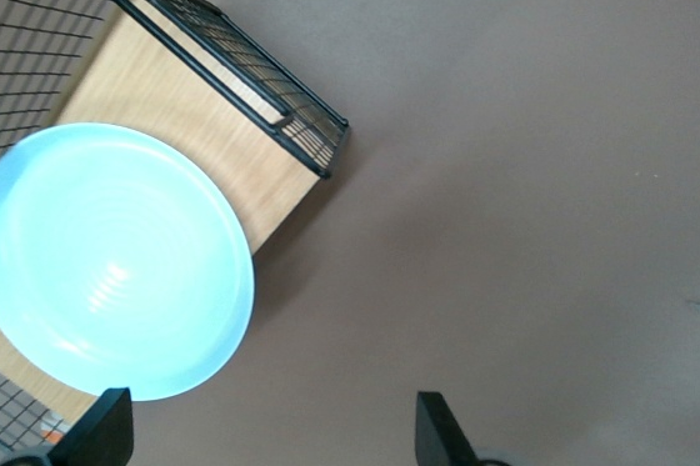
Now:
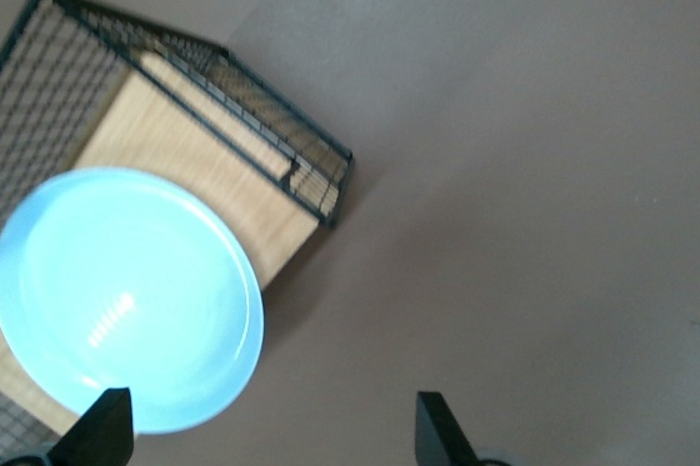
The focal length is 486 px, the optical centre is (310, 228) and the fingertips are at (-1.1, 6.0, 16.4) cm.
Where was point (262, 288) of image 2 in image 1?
[253, 252]
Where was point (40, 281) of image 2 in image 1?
[22, 246]
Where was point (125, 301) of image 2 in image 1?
[112, 272]
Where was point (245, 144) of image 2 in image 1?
[239, 93]
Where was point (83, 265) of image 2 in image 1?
[67, 229]
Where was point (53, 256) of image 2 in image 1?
[35, 219]
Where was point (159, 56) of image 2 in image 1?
[149, 3]
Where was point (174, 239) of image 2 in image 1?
[161, 200]
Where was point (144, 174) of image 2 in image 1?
[130, 130]
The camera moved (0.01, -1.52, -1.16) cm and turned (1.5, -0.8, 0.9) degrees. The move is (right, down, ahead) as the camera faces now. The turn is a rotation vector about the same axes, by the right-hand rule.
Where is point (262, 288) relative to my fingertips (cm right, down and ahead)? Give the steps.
Same point in image 1: (253, 252)
Lens distortion: small
Corrected for the turn = (253, 252) rotated by (-1.5, 0.8, -0.9) degrees = (260, 266)
Shift in y = 266 − 288 = -22 px
Pixels from centre = 266 − 228 = 38 px
Depth = (focal length × move down − pixels from centre × move ahead) / shift = (486 × (-1.52) − 38 × (-1.16)) / (-22) = (-738.72 − (-44.08)) / (-22) = -694.64 / (-22) = 31.6 cm
Right of the camera = (x − centre x) × depth / focal length = (262 − 310) × 31.6 / 486 = -3.1 cm
Down from the camera = (y − centre y) × depth / focal length = (288 − 228) × 31.6 / 486 = 3.9 cm
Offset = (right, down, depth) − fingertips = (-3.1, 3.9, 31.6) − (-1.1, 6.0, 16.4) = (-2.0, -2.1, 15.2) cm
Would the fingertips close on that exact spot? no
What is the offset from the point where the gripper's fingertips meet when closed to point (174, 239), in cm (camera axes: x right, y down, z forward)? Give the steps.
Same point in image 1: (161, 200)
Lens distortion: small
Corrected for the turn = (161, 200) rotated by (-1.5, 0.8, -0.9) degrees = (168, 215)
Shift in y = 215 − 239 = -24 px
Pixels from centre = 215 − 228 = -13 px
Depth = (focal length × move down − pixels from centre × move ahead) / shift = (486 × (-1.52) − (-13) × (-1.16)) / (-24) = (-738.72 − 15.08) / (-24) = -753.8 / (-24) = 31.4 cm
Right of the camera = (x − centre x) × depth / focal length = (174 − 310) × 31.4 / 486 = -8.8 cm
Down from the camera = (y − centre y) × depth / focal length = (239 − 228) × 31.4 / 486 = 0.7 cm
Offset = (right, down, depth) − fingertips = (-8.8, 0.7, 31.4) − (-1.1, 6.0, 16.4) = (-7.7, -5.3, 15.0) cm
Would the fingertips close on that exact spot? no
